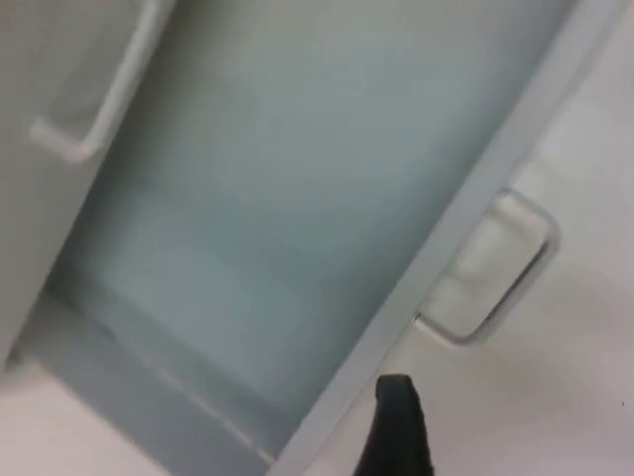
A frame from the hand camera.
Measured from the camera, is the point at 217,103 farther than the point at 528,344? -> yes
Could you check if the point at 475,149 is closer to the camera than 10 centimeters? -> no
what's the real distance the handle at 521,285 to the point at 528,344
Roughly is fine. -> 3 centimeters
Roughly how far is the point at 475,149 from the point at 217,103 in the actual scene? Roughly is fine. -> 14 centimeters
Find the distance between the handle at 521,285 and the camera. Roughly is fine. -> 28 centimeters
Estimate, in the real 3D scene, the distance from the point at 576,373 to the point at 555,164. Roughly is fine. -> 9 centimeters
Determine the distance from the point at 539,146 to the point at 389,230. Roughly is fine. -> 8 centimeters
